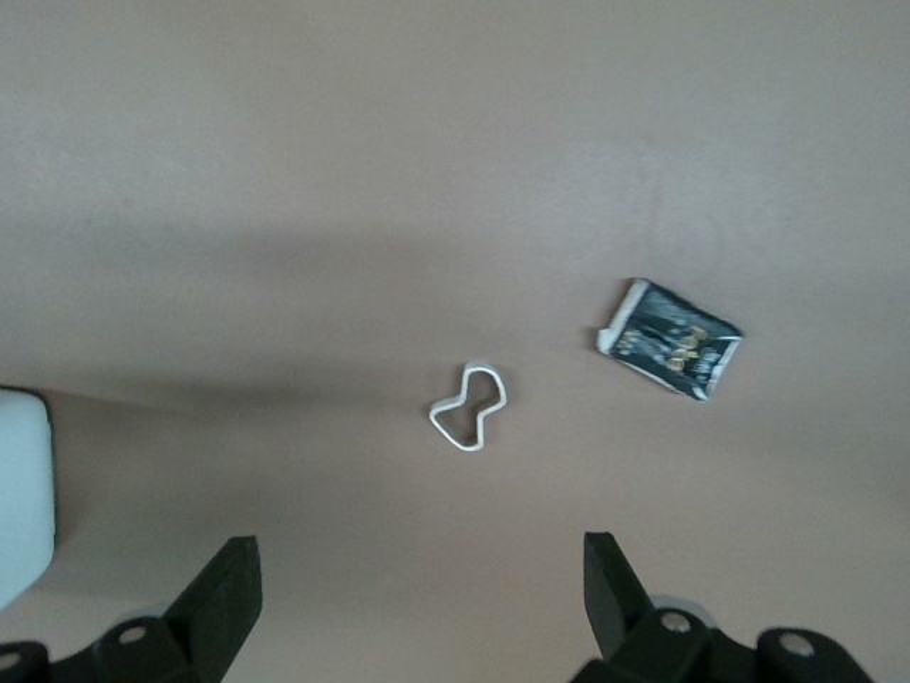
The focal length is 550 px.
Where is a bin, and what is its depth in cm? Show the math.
Position in the image: (23, 490)
Edge pixels: (28, 392), (28, 588)
Size in the image = 588 − 392 = 196 px
True size ≈ 13.5 cm
Distance from the camera = focal length × true size / size in the image = 550 × 13.5 / 196 = 37.9 cm
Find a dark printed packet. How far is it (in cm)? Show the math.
Position in the image: (668, 342)
Edge pixels: (616, 311), (723, 370)
Size in the image = √((723 − 616)² + (370 − 311)²) = 122 px
True size ≈ 7.7 cm
Distance from the camera = focal length × true size / size in the image = 550 × 7.7 / 122 = 34.7 cm
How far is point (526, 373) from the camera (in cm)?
37.4
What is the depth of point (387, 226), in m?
0.356
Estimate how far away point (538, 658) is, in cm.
41.8
